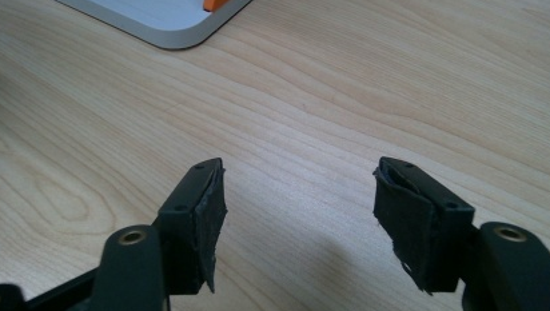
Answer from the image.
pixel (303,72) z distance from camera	176 mm
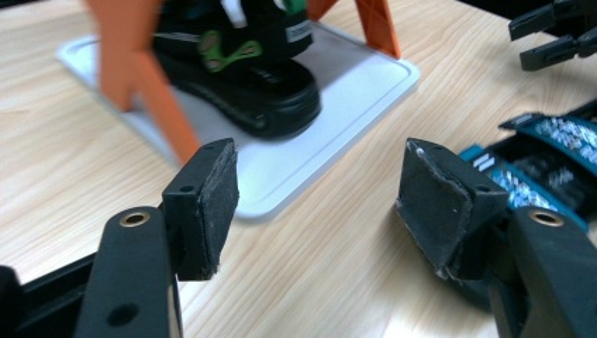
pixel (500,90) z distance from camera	326 mm
